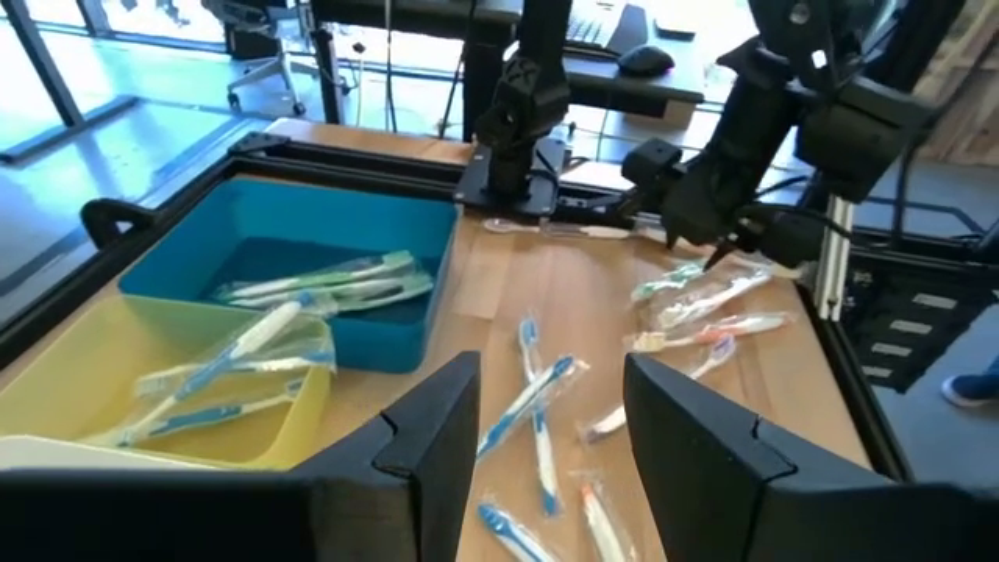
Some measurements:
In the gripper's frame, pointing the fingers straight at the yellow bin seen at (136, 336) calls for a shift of 313 mm to the left and 124 mm down.
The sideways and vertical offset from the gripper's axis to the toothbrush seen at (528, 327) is 12 mm to the right and 144 mm down.
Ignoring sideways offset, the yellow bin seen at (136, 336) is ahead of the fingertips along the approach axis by 274 mm.
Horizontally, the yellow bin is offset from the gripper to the left.
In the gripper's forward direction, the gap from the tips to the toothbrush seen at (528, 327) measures 339 mm.
